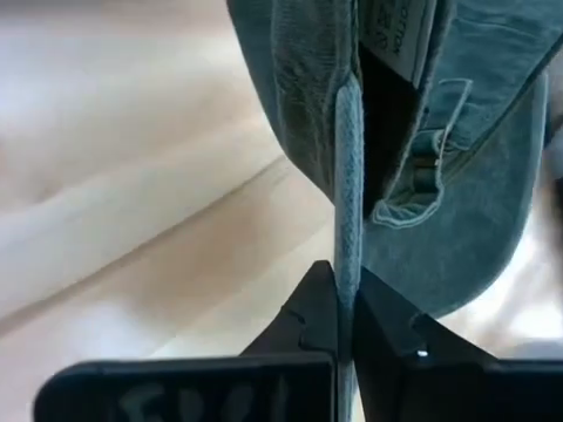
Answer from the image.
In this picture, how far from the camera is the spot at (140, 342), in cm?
Roughly 17.6 cm from the viewpoint.
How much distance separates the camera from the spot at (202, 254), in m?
It's about 0.196 m away.
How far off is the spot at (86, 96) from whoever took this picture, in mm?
Somewhere near 169 mm.
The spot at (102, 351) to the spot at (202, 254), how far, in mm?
The distance is about 60 mm.
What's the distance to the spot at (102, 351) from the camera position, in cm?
The depth is 16.7 cm.
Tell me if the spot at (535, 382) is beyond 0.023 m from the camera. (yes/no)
Yes.
